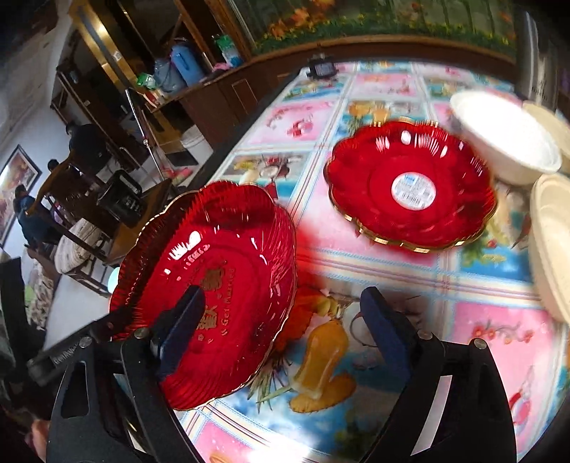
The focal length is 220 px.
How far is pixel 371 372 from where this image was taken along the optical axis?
112 millimetres

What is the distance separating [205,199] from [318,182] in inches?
4.60

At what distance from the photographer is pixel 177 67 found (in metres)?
1.07

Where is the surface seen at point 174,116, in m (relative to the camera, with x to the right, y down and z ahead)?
(-0.965, -1.040, 1.602)

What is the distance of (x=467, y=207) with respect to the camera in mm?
136

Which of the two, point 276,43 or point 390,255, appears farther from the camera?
point 276,43

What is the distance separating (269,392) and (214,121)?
5.253ft

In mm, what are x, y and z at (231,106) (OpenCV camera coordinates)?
(-324, -816, 1223)

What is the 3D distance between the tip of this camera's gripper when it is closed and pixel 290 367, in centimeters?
5.7

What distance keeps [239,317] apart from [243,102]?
55.82 inches

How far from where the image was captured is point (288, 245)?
14.1cm

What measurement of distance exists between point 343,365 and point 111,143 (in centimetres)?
374.0

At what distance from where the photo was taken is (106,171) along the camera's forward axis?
1.86 metres

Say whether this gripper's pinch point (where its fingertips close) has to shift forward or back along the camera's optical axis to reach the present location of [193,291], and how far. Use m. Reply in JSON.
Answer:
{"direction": "back", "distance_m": 0.031}

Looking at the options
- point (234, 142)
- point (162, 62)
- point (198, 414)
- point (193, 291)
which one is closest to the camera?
point (193, 291)

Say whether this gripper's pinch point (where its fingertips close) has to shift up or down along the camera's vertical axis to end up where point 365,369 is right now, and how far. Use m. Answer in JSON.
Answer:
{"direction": "down", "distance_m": 0.052}

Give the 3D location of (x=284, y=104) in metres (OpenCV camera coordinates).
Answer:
(0.005, -0.245, 0.368)

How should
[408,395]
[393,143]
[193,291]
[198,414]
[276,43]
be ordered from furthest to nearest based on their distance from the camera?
[276,43]
[393,143]
[198,414]
[193,291]
[408,395]

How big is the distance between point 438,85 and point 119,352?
523mm

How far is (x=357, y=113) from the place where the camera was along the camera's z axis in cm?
27.2

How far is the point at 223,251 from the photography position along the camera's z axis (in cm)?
21.1

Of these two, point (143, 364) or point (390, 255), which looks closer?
point (143, 364)

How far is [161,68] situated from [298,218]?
173.9 centimetres

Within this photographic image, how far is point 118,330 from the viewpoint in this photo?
12.6cm

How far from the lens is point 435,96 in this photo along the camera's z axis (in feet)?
0.80

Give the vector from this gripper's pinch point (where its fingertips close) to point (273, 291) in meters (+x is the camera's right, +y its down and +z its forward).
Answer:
(-0.007, 0.009, 0.038)

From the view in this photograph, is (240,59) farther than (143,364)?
Yes
